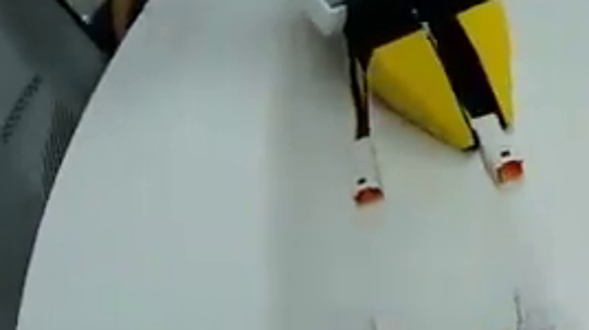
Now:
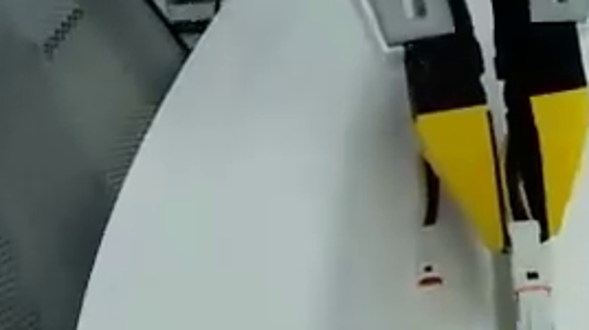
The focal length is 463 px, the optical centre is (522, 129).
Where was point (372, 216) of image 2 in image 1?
[312, 148]
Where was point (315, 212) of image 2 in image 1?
[251, 158]
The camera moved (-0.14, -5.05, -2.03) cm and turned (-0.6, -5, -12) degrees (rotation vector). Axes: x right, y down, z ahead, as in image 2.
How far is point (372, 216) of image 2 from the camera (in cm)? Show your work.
Match in image 1: (312, 148)
Lens distortion: too large to triangulate
Estimated depth: about 20.3 cm
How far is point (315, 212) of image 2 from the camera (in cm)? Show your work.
Match in image 1: (251, 158)
Lens distortion: too large to triangulate
Estimated depth: about 19.9 cm
